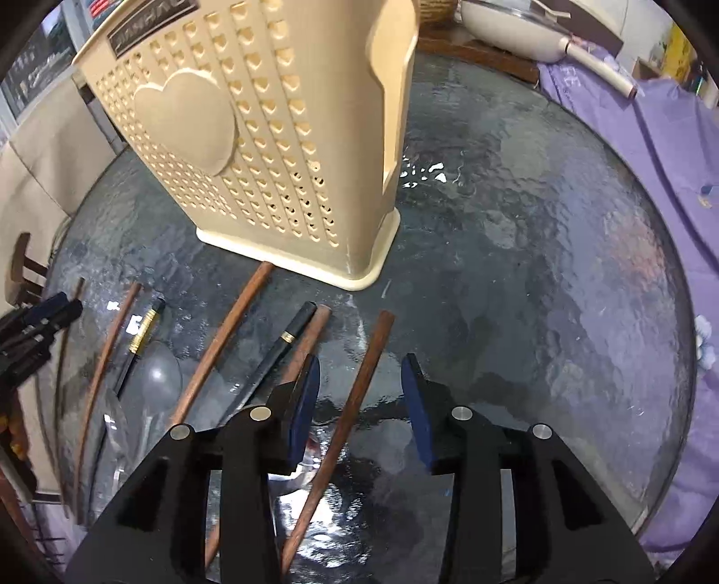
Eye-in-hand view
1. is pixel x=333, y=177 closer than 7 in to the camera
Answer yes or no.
Yes.
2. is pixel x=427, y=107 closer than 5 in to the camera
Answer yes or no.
No.
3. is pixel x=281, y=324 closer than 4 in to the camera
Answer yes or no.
No.
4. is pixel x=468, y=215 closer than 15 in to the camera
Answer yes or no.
Yes.
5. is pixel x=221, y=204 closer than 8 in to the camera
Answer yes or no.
Yes.
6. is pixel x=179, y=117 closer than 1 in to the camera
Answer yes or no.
No.
